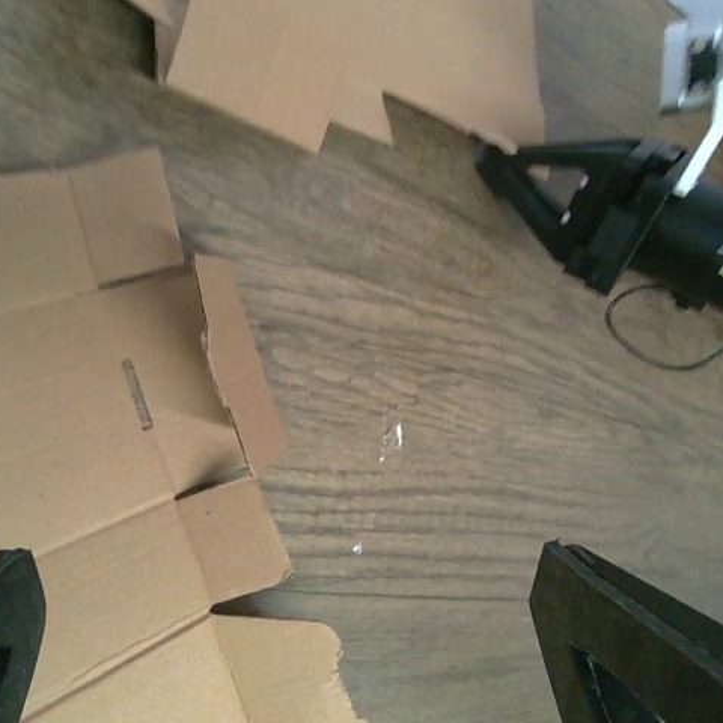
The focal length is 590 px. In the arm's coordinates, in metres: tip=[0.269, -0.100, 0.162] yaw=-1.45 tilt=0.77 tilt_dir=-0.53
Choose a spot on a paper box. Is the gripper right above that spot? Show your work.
Paper box: at (289, 67)
Going straight down, the gripper lands at: (83, 510)
Error right in the picture: about 0.076 m
Error up in the picture: about 0.195 m
Picture right, in the arm's axes = (cos(yaw), sin(yaw)) = (cos(-1.45), sin(-1.45)) = (0.121, -0.993)
Picture up, in the arm's axes = (-sin(yaw), cos(yaw)) = (0.993, 0.121)
Move = error right * picture right + error up * picture up = 0.076 * (0.121, -0.993) + 0.195 * (0.993, 0.121) = (0.203, -0.052) m
Target = tip + move = (0.269, -0.100) + (0.203, -0.052) = (0.472, -0.152) m
Distance to move = sqrt(0.203^2 + (-0.052)^2) = 0.210 m
Lined up (within 0.02 m)? 0.210 >= 0.02, so no
